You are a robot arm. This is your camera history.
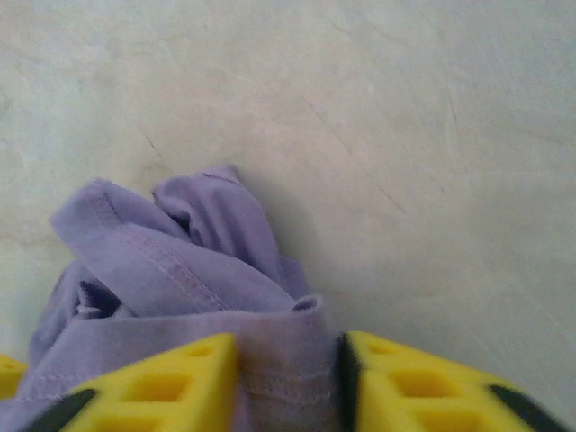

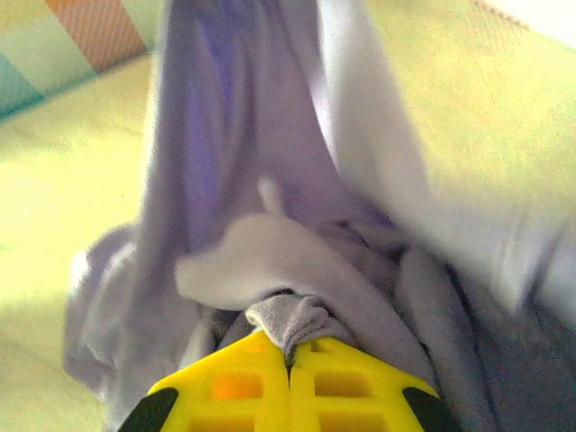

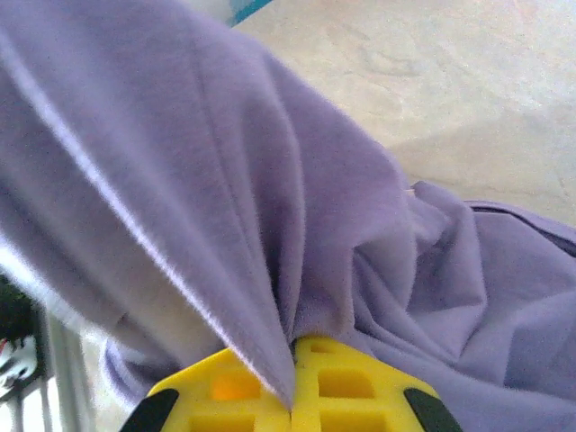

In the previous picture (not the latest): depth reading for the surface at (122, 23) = 52 centimeters
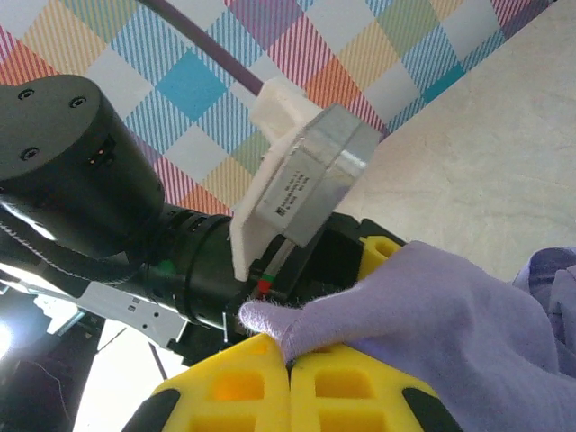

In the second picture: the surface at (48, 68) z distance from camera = 51 centimeters
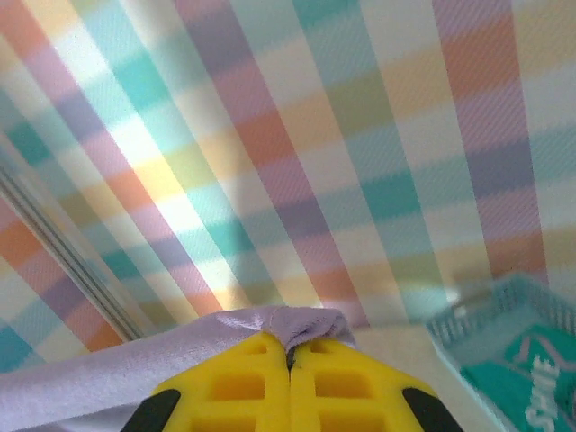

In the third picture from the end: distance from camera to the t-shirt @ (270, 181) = 7 centimeters
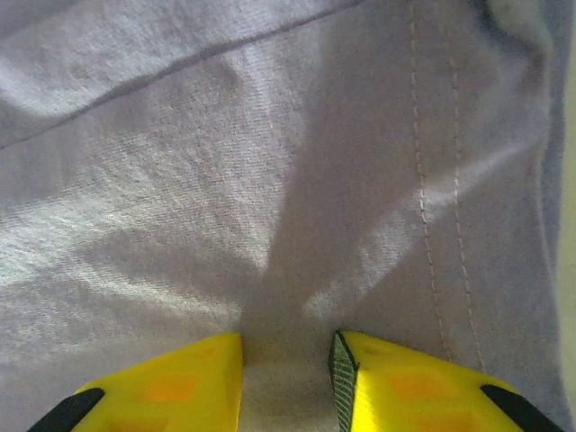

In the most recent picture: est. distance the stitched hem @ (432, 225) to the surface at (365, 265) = 2 centimeters
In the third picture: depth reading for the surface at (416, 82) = 39 centimeters
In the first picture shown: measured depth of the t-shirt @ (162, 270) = 11 centimeters
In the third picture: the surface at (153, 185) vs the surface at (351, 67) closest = The surface at (153, 185)
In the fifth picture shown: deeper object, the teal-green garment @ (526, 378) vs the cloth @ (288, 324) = The teal-green garment
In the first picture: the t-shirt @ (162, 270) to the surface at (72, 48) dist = 22 centimeters
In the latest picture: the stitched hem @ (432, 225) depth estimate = 8 centimeters
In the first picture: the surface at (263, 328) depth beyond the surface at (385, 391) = 2 centimeters
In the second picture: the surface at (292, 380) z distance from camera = 7 centimeters
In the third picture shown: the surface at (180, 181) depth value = 6 centimeters
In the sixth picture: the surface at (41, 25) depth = 8 centimeters
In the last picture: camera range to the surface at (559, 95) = 7 centimeters
